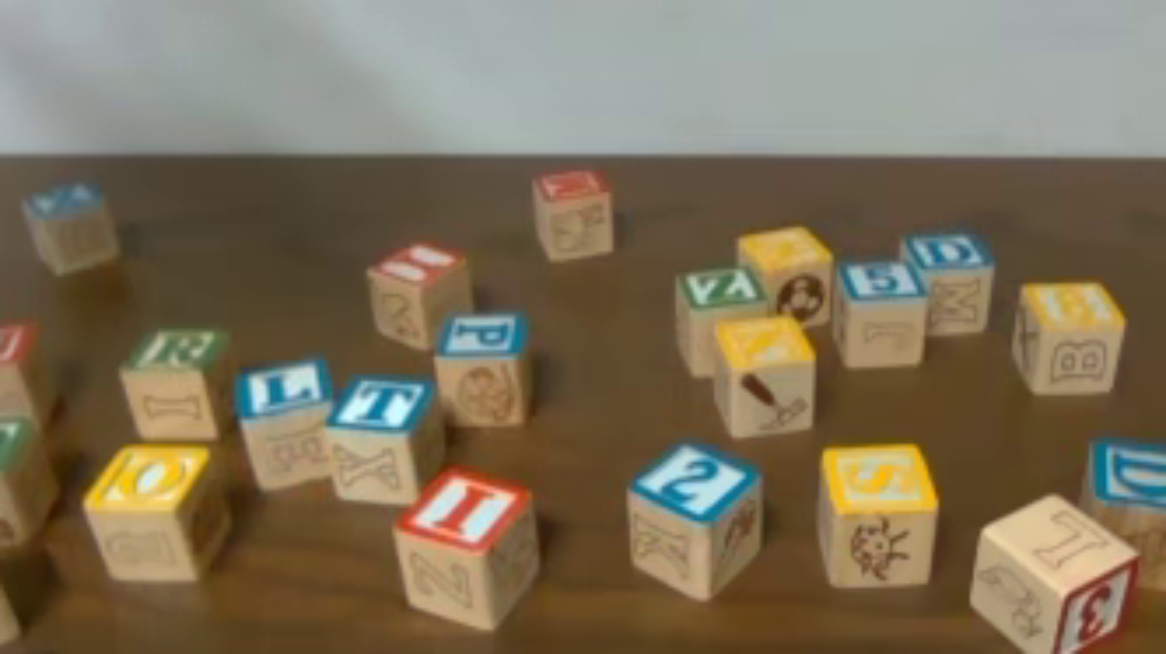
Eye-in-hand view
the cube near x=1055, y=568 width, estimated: 4 centimetres.
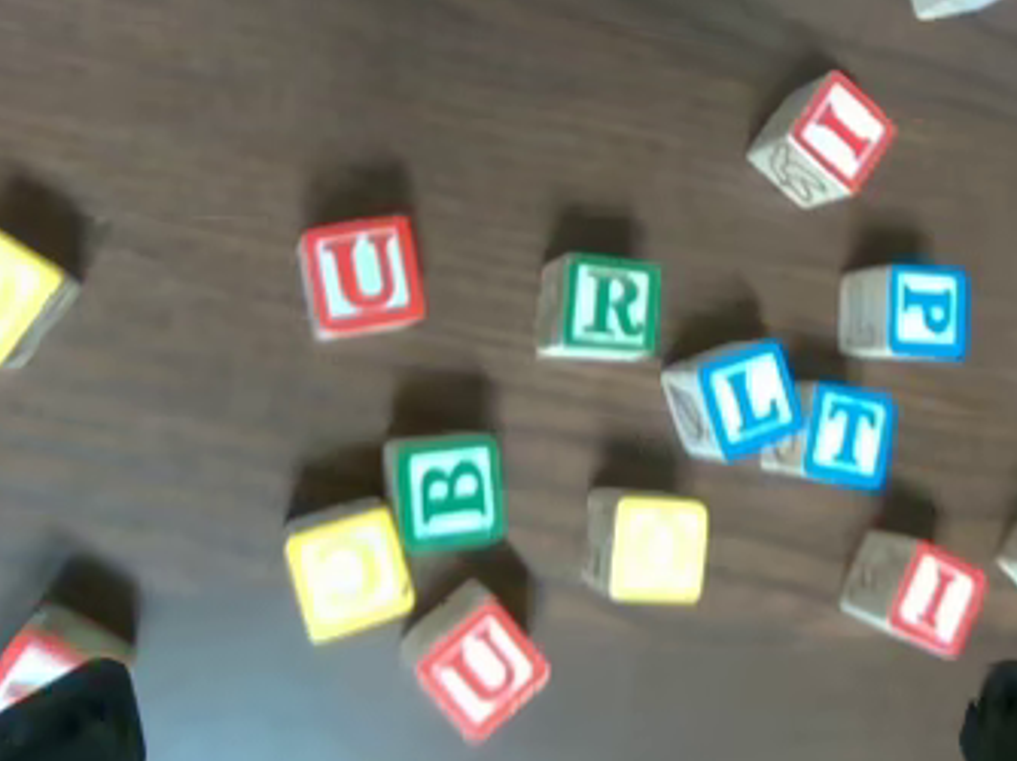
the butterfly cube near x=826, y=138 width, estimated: 4 centimetres.
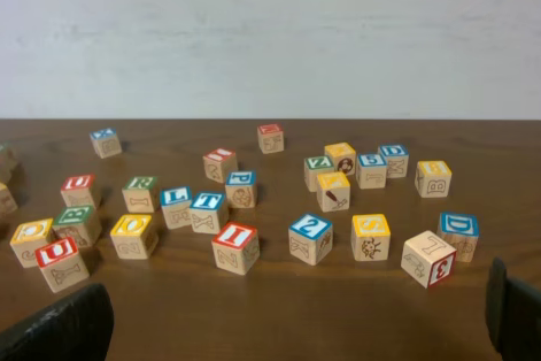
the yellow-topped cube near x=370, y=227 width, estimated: 3 centimetres.
